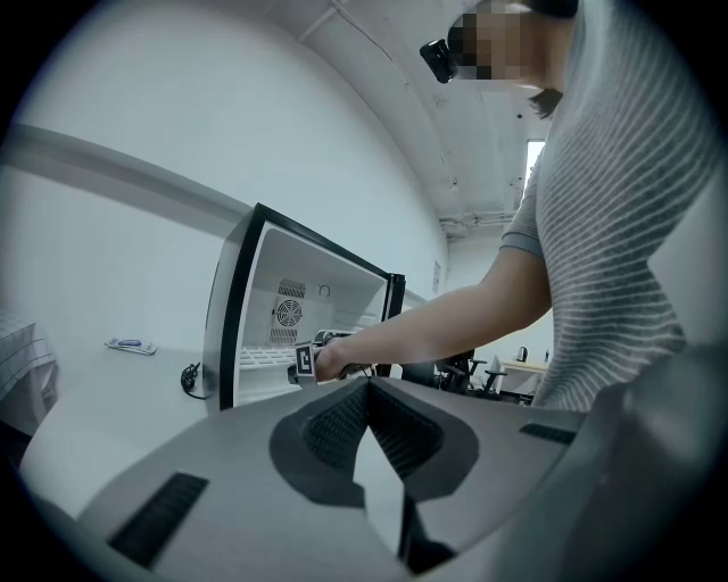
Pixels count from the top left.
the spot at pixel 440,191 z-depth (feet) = 7.7
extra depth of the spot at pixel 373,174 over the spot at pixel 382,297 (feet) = 3.0
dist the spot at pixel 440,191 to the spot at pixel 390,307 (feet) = 8.8
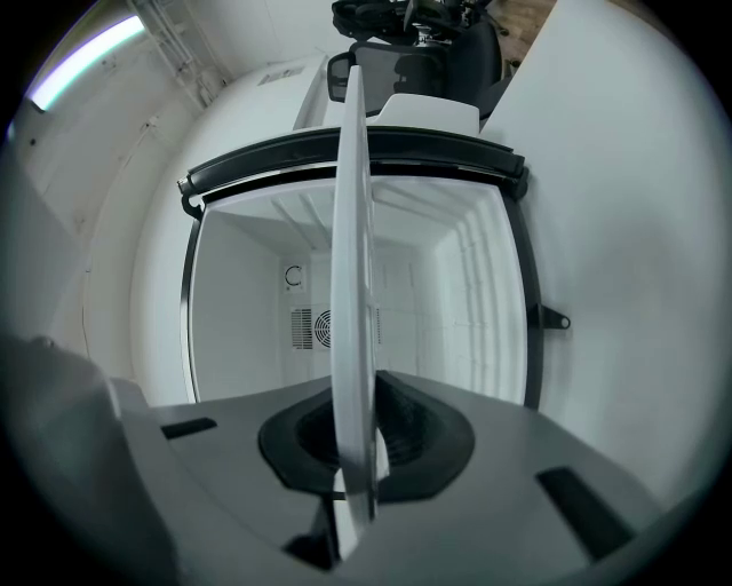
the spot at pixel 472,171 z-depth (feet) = 0.6
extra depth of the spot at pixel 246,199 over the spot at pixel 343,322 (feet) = 0.4
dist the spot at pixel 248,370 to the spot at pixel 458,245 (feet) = 1.4
